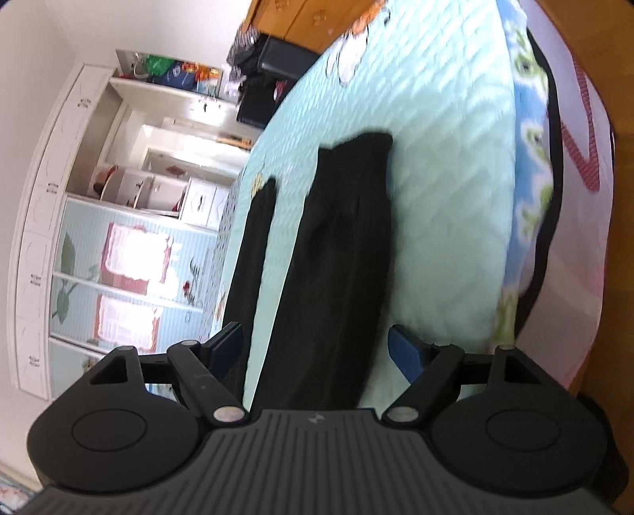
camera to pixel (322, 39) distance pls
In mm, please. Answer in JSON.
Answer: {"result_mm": 1006}
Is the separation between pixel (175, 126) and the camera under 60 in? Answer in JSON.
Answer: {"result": false}
